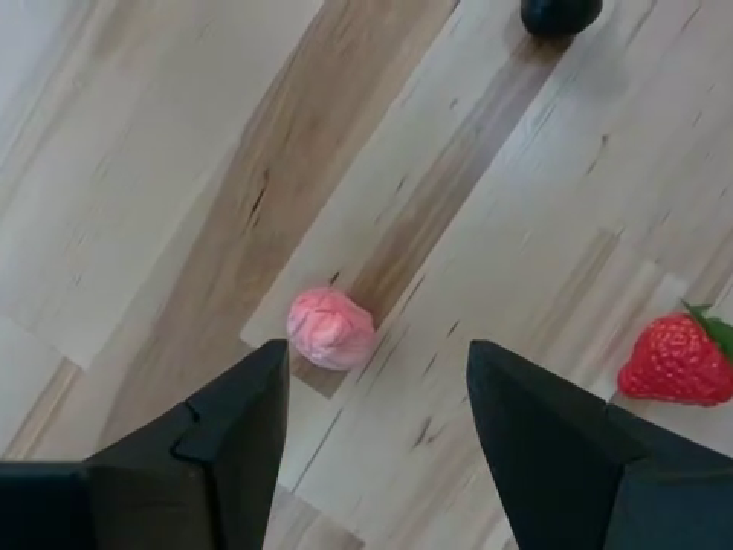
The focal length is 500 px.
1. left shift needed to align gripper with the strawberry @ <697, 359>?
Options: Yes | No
No
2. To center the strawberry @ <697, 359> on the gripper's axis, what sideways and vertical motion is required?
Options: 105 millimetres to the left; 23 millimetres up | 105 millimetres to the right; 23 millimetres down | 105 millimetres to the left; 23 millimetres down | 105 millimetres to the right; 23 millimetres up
105 millimetres to the right; 23 millimetres down
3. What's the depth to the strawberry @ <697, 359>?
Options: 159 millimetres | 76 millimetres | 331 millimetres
159 millimetres
